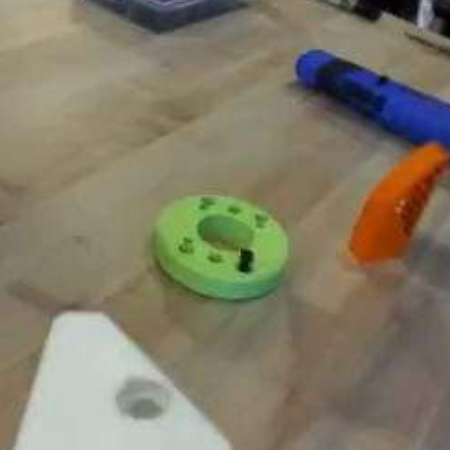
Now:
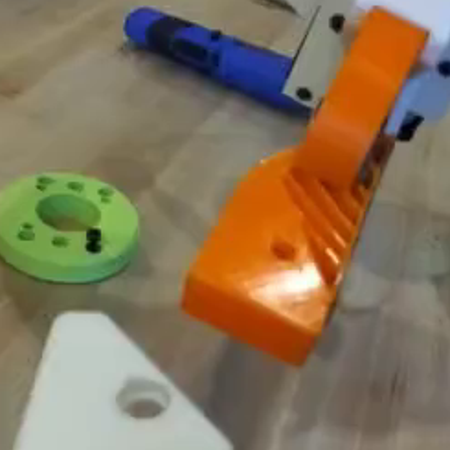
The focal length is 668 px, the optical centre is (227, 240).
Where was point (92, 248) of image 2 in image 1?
[243, 269]
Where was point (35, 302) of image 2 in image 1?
[186, 310]
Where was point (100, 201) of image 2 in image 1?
[255, 226]
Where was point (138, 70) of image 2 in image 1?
[303, 108]
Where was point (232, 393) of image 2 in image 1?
[361, 427]
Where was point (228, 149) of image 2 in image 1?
hidden
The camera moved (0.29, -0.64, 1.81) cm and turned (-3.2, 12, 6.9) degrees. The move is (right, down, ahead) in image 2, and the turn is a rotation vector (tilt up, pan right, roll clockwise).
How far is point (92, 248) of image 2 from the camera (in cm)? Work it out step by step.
In image 1: (243, 269)
Lens distortion: small
Corrected for the turn = (243, 269) rotated by (3.2, -12, -6.9) degrees = (103, 238)
Disparity in x = 103 − 92 = 11 px
Pixels from centre = 103 − 227 = -124 px
Depth = (focal length × move right − pixels from centre × move ahead) ÷ disparity = (668 × 0.29 − (-124) × 1.81) ÷ 11 = (193.72 − (-224.44)) ÷ 11 = 418.16 ÷ 11 = 38.0 cm
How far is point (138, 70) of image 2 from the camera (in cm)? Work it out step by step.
In image 1: (303, 108)
Lens distortion: small
Corrected for the turn = (303, 108) rotated by (3.2, -12, -6.9) degrees = (144, 69)
Disparity in x = 144 − 138 = 6 px, too small to triangulate
Estimated depth ≈ 63.3 cm
